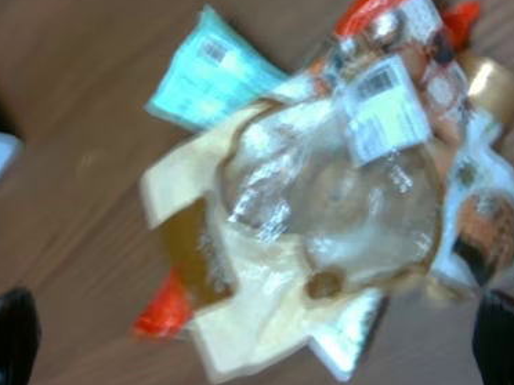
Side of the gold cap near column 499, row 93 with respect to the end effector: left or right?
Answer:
right
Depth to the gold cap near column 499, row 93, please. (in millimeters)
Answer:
~263 millimetres
